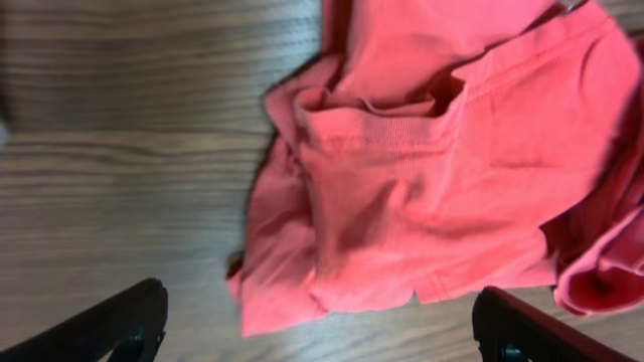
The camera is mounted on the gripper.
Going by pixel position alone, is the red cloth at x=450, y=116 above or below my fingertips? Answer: Above.
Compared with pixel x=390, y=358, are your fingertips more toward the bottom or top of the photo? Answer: Top.
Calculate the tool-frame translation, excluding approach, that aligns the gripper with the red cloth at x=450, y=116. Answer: Right: 66 mm and up: 29 mm.
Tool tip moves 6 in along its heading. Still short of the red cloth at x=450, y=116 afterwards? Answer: No.
